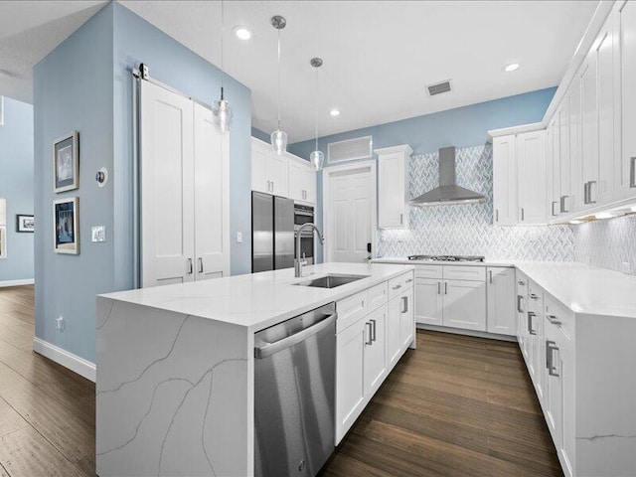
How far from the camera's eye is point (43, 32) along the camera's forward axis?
2656 mm

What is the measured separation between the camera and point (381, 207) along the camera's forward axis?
462cm

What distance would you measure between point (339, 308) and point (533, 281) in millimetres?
1528

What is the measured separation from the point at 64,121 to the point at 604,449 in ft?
13.9

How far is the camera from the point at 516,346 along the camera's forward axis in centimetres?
339

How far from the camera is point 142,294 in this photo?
155 cm

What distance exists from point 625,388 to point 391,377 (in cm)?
164

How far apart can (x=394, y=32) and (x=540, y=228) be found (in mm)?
2890

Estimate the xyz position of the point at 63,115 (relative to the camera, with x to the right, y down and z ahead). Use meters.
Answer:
(-2.33, -1.12, 2.84)

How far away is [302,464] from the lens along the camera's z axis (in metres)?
1.35

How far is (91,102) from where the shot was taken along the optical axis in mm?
2537

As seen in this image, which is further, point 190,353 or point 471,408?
point 471,408

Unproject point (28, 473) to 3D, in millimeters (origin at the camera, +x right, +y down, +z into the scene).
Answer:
(-1423, 1155, 1524)

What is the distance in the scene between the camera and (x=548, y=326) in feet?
5.76

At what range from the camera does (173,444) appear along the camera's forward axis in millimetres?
1215

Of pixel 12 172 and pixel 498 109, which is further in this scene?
pixel 12 172

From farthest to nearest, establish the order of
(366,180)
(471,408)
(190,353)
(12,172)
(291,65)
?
(12,172) > (366,180) > (291,65) > (471,408) > (190,353)

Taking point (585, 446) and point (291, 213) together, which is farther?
point (291, 213)

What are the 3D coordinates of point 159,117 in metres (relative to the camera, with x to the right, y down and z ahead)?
(-1.31, -1.00, 2.57)

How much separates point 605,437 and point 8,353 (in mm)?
4641

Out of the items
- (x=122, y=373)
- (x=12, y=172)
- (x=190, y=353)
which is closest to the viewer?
(x=190, y=353)

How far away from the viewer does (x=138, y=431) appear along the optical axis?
133 centimetres

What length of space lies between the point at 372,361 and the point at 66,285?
2.77 m
